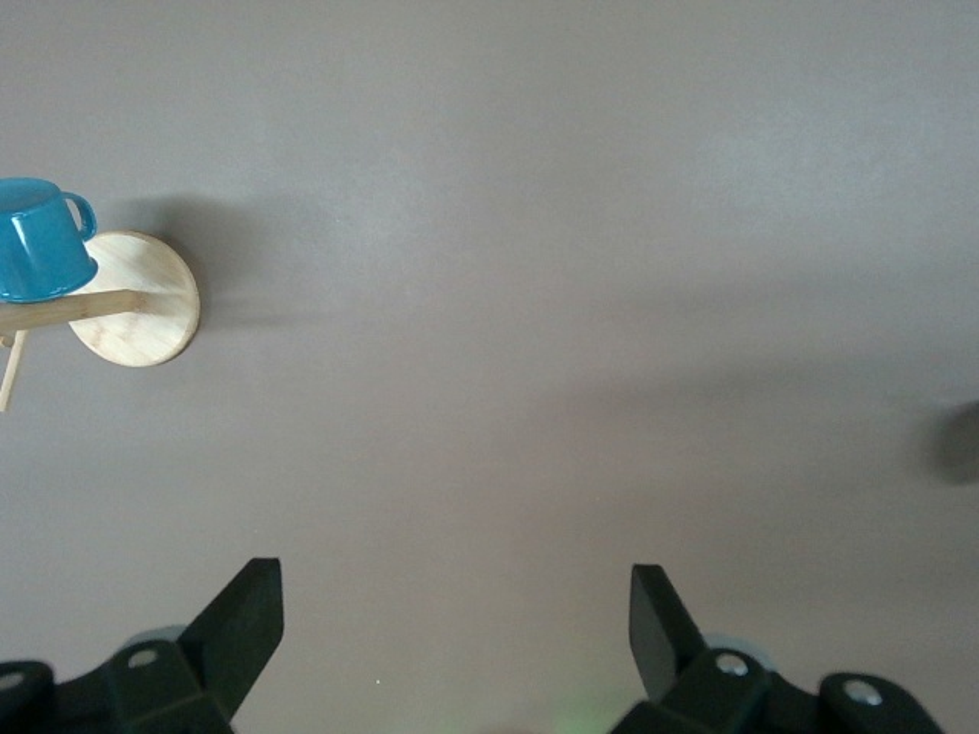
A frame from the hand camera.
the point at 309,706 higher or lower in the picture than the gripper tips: lower
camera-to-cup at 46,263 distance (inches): 17.1
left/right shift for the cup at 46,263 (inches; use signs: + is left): 12.7
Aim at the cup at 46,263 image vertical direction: up
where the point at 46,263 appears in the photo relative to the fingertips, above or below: above
